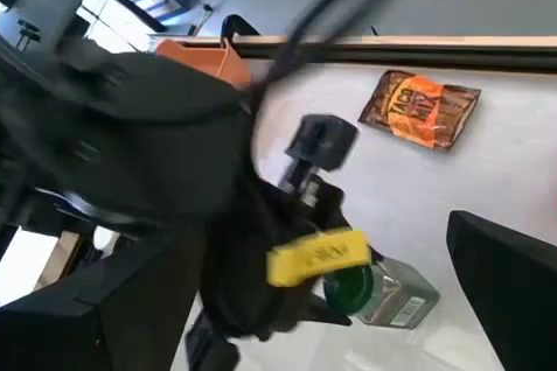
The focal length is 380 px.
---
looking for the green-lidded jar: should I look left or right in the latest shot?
right
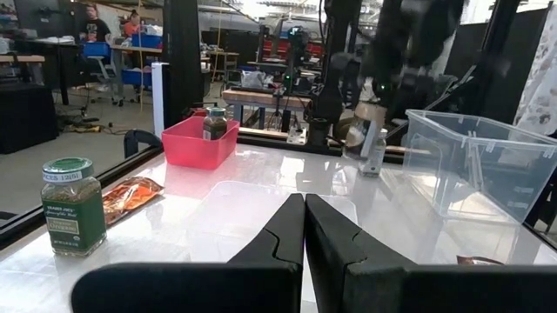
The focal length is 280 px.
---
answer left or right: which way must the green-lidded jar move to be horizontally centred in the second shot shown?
right
